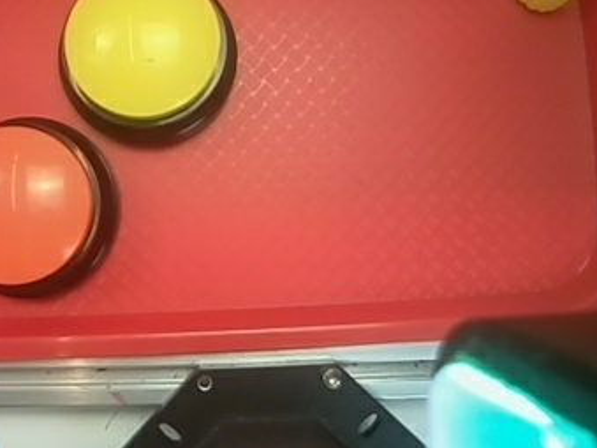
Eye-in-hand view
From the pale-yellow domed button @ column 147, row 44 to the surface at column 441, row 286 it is 189 mm.
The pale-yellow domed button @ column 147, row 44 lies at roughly 251 mm from the camera.
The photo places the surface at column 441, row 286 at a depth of 311 mm.
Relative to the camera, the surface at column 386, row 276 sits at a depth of 307 mm.
